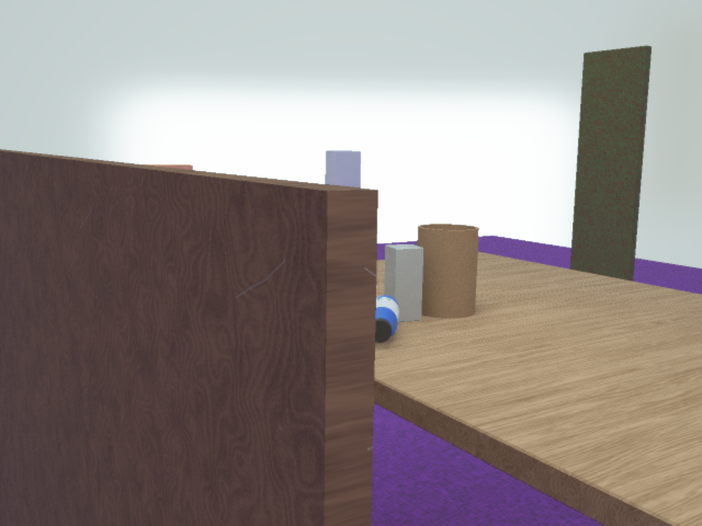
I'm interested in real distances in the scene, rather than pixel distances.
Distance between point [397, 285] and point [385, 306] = 0.082 m
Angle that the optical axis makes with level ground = 9 degrees
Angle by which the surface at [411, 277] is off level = 90 degrees
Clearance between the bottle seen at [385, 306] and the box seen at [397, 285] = 0.005 m
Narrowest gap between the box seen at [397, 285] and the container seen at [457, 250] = 0.016 m
